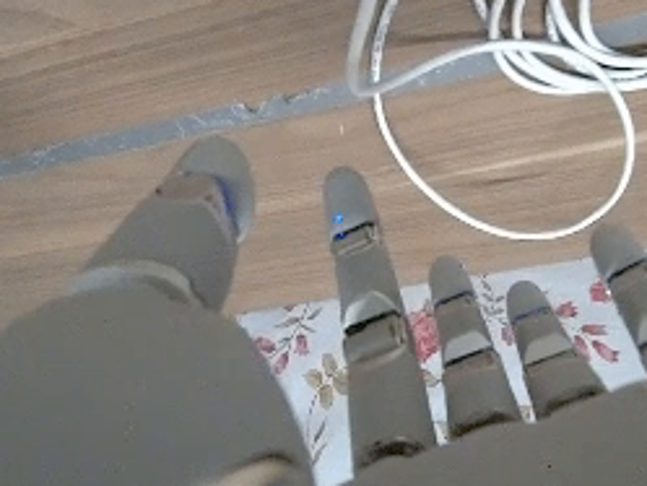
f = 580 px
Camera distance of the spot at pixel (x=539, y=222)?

Approx. 47.6 cm.

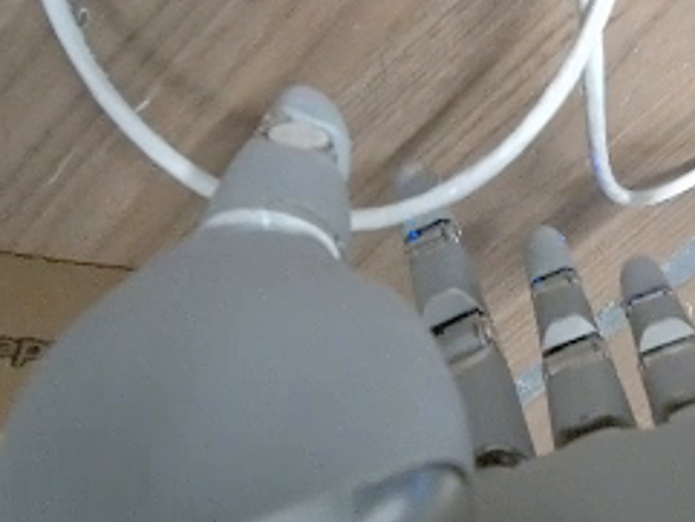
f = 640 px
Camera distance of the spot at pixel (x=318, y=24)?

Approx. 19.1 cm.

